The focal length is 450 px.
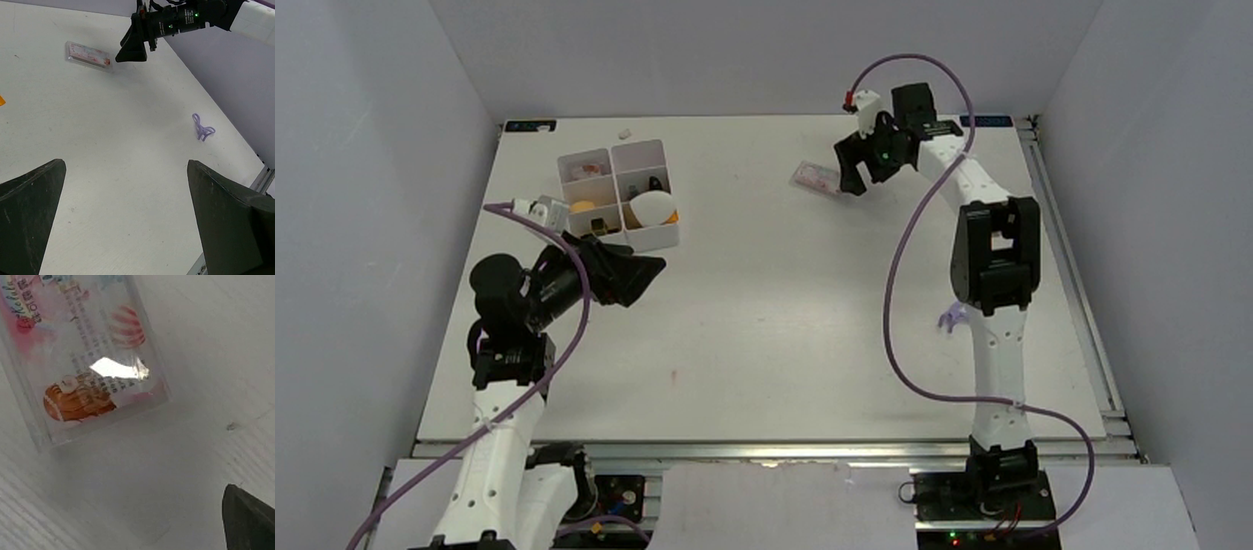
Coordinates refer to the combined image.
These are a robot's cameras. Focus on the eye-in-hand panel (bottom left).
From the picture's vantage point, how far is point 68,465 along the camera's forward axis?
0.199 metres

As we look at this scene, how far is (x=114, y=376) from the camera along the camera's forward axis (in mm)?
184

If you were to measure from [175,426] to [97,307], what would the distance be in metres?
0.060

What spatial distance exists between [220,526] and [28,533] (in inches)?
3.43

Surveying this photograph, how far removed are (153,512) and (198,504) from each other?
2.0cm

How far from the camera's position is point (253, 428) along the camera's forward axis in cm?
19.7

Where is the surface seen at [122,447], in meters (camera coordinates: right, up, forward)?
(-0.007, -0.015, 0.198)

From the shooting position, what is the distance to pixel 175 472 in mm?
199

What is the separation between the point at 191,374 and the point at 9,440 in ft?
0.279

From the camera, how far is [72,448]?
0.652 ft

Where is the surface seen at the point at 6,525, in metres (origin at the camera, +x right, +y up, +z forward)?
(-0.060, -0.052, 0.202)

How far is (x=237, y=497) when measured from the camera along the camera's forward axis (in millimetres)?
132

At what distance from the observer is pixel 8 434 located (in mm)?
199

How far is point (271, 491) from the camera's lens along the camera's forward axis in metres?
0.198

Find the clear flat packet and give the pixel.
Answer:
[49,300]
